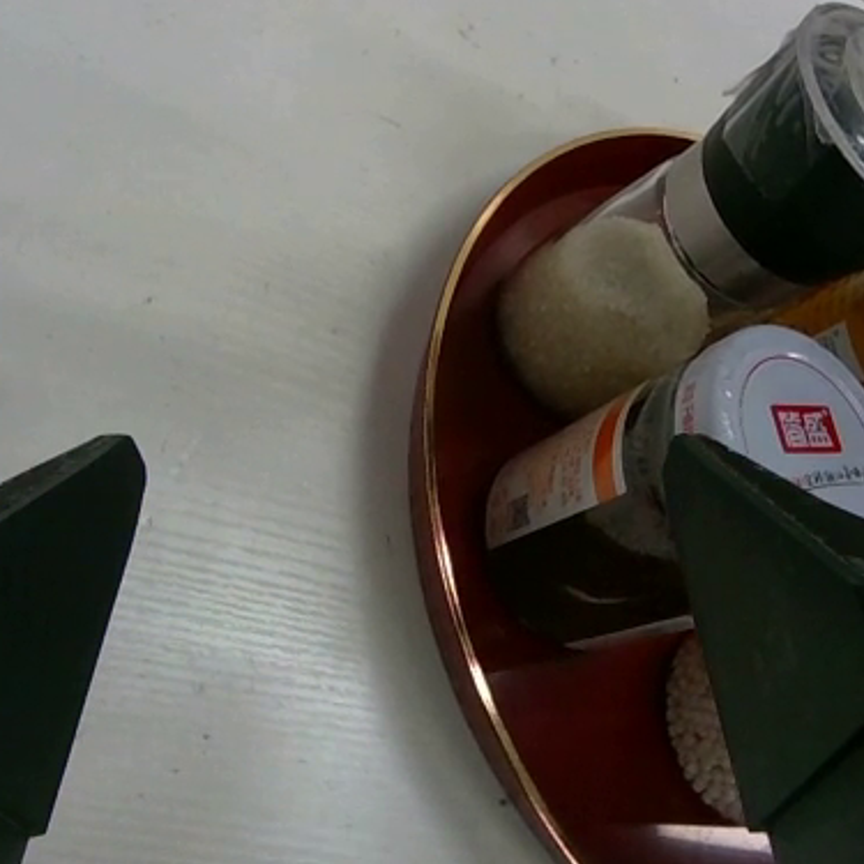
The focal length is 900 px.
The lateral offset of the white-lidded jar at column 579, row 544 from the gripper fingertips is 0.042 m to the right.
The lateral offset of the grey-lidded jar at column 842, row 164 from the gripper fingertips is 0.093 m to the right.
The horizontal offset in the image from the tool tip to the red tray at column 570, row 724 is 0.045 m to the right.
The remaining forward travel before the fingers are even with the grey-lidded jar at column 842, row 164 is 0.070 m.
Counting only the direction the gripper points, the white-lidded jar at column 579, row 544 is ahead of the jaw tips by 0.023 m.
